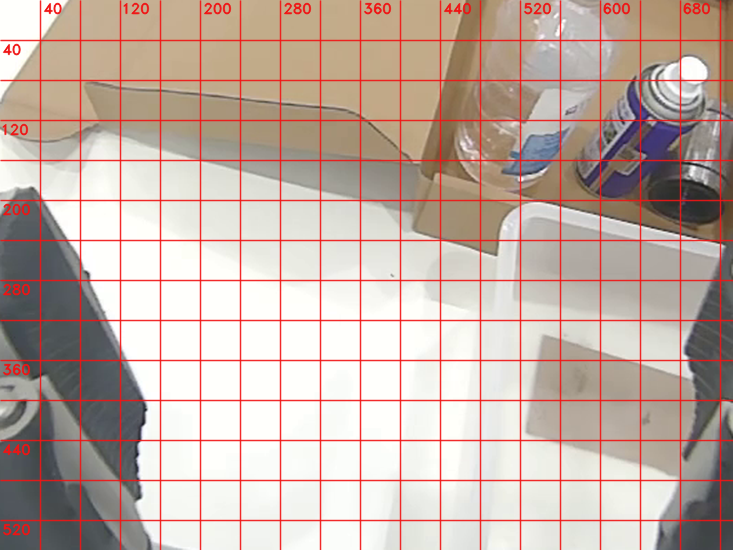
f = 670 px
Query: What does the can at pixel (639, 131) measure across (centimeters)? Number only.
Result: 4.0
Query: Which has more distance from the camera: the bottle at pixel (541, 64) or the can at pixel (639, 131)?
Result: can
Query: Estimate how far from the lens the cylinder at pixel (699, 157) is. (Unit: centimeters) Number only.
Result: 41.3
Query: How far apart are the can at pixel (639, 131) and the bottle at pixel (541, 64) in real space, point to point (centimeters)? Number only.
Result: 9.0
